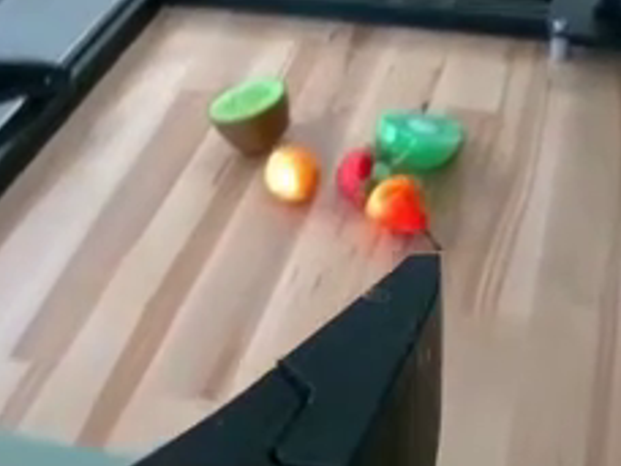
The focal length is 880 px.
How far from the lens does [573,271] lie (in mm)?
460

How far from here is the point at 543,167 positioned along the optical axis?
1.710 feet

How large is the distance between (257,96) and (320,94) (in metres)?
0.066

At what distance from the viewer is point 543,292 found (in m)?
0.454

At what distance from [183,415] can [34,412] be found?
0.071 m

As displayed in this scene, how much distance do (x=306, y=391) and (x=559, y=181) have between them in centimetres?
46.5

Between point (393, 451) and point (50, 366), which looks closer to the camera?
point (393, 451)

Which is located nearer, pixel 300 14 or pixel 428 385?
pixel 428 385

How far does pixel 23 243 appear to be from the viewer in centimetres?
53.0

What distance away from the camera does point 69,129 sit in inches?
23.73

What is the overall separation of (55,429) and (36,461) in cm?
20.2

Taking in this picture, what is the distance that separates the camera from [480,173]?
524 millimetres

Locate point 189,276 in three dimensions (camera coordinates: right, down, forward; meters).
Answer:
(-0.062, 0.023, 0.496)

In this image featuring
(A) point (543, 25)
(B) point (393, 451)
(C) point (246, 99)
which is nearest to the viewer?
(B) point (393, 451)

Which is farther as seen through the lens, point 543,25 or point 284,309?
point 543,25

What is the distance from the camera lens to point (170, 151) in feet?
1.884

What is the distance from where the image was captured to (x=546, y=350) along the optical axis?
0.427 m

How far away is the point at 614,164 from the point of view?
1.690 feet

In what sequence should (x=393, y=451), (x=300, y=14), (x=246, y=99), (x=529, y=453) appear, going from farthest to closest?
1. (x=300, y=14)
2. (x=246, y=99)
3. (x=529, y=453)
4. (x=393, y=451)

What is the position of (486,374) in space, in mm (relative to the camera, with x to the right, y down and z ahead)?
(85, 68, 423)

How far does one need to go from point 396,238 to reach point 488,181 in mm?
71

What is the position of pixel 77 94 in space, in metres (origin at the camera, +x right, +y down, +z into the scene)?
(-0.153, -0.094, 0.620)

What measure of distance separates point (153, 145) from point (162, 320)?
0.147 m
